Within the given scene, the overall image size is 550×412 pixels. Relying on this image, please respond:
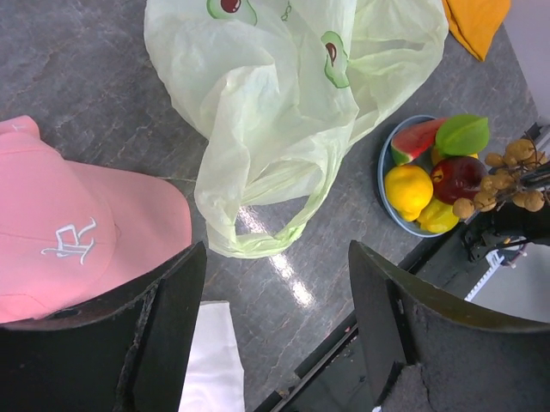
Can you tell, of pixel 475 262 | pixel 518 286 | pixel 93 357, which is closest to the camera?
pixel 93 357

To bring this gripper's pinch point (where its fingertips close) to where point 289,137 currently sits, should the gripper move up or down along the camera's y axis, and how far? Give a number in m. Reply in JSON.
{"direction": "up", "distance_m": 0.086}

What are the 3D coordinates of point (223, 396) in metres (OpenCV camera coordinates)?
(-0.071, 0.235, 0.415)

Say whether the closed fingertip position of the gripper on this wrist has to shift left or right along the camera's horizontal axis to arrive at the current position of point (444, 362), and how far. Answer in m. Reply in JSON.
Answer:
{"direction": "right", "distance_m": 0.033}

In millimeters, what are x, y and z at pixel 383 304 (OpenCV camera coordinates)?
(31, 29, 100)

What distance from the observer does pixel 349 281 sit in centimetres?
51.2

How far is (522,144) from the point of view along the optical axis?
1.303 ft

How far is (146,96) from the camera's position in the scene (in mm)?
396

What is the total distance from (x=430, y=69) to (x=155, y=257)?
367 millimetres

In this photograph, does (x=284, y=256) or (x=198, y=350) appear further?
(x=284, y=256)

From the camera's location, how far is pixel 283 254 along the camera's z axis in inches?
18.39

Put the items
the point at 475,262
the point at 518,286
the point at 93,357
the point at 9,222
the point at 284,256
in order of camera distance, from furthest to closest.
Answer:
the point at 518,286 > the point at 475,262 > the point at 284,256 > the point at 9,222 > the point at 93,357

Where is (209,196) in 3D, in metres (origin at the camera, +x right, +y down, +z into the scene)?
(-0.058, -0.009, 0.277)

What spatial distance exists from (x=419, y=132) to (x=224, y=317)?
1.289 ft

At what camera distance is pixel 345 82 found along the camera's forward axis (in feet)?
1.064

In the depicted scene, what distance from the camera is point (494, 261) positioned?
653mm

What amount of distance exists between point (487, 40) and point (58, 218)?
0.768 metres

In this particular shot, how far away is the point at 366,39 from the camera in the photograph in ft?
1.364

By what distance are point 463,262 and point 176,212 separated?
1.712 ft

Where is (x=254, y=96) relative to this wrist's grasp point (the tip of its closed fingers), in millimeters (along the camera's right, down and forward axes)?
(-20, -115, 145)

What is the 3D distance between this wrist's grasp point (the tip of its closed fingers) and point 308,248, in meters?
0.340

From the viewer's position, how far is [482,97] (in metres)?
0.649

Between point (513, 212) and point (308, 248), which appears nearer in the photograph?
point (308, 248)

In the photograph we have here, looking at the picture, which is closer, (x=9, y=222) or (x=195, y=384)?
(x=9, y=222)

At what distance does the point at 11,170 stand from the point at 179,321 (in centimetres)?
24.3

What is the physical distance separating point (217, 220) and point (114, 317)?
20.7 cm

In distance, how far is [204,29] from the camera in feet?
1.032
